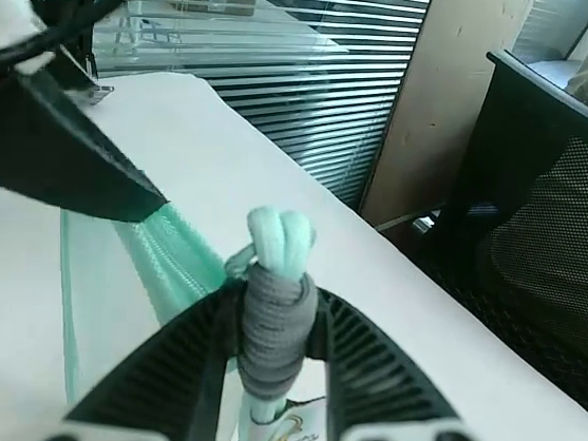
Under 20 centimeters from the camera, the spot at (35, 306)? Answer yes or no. No
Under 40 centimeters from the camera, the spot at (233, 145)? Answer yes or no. No
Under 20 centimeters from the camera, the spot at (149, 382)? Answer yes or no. Yes
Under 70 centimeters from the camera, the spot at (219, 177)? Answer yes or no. Yes
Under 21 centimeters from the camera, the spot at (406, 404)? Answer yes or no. Yes
